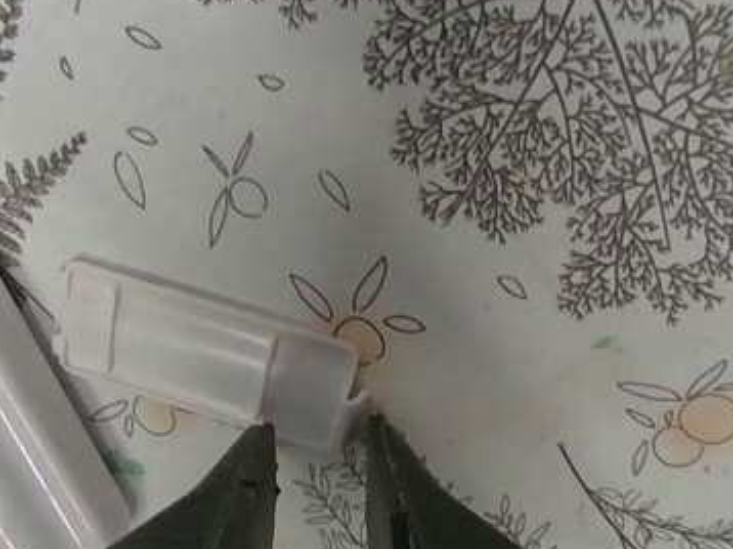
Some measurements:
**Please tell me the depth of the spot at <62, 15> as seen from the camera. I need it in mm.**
About 128 mm

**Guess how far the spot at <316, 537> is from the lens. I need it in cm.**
About 16.2 cm

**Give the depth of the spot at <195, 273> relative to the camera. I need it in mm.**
About 142 mm

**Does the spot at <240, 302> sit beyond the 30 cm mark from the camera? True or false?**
False

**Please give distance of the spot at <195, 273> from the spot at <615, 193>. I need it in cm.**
About 7.1 cm

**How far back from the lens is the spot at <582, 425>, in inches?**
About 5.5 in

